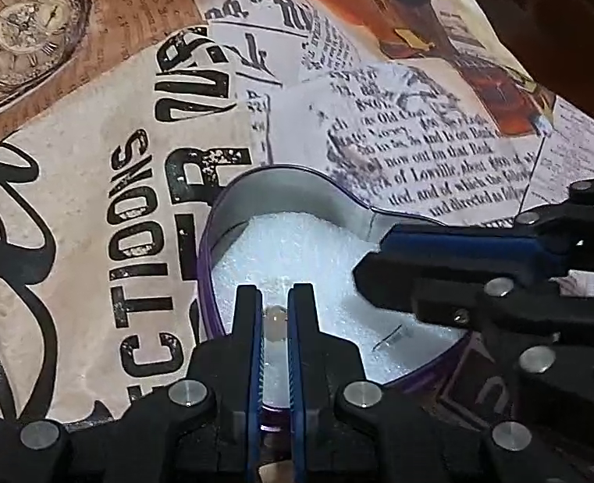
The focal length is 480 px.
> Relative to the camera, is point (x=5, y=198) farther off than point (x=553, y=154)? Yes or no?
No.
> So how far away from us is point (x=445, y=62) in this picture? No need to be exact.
Roughly 0.32 metres.
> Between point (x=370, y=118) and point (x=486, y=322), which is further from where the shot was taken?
Point (x=370, y=118).
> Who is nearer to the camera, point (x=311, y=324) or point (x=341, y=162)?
Point (x=311, y=324).
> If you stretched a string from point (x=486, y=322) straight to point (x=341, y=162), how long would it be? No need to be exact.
Roughly 0.14 metres.
